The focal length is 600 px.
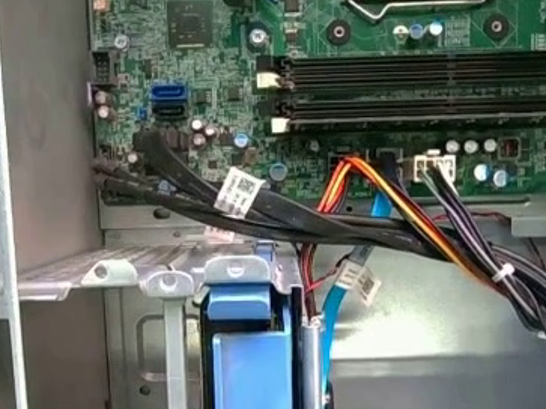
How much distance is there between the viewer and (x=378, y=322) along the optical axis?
0.315 meters

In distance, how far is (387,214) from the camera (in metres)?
0.258

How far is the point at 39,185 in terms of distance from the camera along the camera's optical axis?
0.220 metres

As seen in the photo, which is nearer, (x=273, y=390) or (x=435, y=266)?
(x=273, y=390)

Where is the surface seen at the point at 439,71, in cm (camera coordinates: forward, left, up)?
(28.8, -7.8, 6.2)

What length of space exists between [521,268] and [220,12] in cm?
18.0

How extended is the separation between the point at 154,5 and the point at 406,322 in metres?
0.205

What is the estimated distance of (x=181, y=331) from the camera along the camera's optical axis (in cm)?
15.9

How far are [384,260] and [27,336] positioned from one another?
18.3cm

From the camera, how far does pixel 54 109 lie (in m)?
0.241

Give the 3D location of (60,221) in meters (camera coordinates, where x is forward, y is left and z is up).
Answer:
(0.240, 0.086, -0.007)

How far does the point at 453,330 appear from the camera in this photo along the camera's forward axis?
1.035 ft

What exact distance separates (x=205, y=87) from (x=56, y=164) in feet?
0.284

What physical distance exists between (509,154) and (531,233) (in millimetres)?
44

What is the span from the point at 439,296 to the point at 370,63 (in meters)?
0.125

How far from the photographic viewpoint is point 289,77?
0.282 metres

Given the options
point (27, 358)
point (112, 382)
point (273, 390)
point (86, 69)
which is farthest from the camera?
point (112, 382)

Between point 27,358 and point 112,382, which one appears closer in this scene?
point 27,358

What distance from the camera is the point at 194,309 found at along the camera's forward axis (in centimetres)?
16.6

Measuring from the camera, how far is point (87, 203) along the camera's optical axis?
28.2 centimetres

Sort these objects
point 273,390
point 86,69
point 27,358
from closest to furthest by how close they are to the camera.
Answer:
point 273,390 → point 27,358 → point 86,69

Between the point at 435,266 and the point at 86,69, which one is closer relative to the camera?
the point at 86,69

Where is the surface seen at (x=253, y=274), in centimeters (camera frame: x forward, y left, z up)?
(15.5, 0.5, -1.8)
